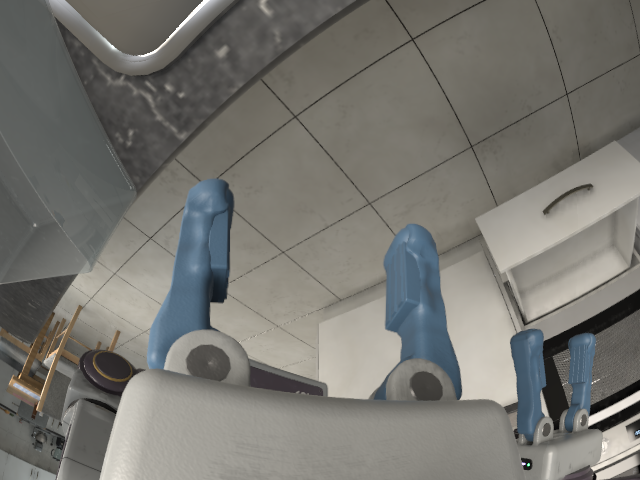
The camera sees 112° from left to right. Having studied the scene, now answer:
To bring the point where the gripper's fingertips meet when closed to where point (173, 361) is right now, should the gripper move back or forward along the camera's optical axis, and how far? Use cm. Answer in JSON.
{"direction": "back", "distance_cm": 6.4}

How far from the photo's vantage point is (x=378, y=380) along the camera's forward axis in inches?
53.90

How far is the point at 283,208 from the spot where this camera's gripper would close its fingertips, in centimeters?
133.5

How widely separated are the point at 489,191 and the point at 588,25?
2.906 ft

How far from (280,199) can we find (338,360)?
846mm

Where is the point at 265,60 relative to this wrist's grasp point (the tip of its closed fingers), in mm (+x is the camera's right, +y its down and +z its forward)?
(-37, -123, 86)

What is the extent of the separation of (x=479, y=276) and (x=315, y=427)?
150.3 cm

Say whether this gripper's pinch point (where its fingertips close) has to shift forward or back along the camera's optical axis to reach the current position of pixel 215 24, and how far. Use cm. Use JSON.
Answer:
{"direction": "forward", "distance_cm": 6.5}

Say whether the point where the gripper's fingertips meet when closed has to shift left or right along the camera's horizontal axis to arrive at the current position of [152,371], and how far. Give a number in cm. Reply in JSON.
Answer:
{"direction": "left", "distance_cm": 2.4}

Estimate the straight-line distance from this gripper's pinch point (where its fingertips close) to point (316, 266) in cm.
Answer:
158.6

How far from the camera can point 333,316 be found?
1868 mm

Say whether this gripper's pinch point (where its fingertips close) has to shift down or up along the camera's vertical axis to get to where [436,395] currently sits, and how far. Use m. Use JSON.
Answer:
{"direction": "down", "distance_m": 0.042}

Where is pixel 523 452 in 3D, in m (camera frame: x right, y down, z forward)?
(0.129, 0.135, 0.150)

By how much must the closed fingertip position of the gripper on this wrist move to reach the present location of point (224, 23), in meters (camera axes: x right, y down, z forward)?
(-0.065, -0.146, 0.065)

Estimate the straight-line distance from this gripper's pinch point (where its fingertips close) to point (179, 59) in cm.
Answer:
18.4

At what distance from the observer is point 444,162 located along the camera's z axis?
1.264 metres

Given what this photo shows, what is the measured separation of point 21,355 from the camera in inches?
73.68

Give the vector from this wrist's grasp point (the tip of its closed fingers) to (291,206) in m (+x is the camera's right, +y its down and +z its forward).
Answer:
(-0.123, -0.142, 1.311)

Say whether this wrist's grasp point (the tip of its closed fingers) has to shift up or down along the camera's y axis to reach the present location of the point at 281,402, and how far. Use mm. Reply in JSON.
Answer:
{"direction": "down", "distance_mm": 30}

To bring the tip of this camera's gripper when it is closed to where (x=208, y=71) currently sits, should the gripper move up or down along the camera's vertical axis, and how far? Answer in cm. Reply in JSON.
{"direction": "up", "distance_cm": 12.0}
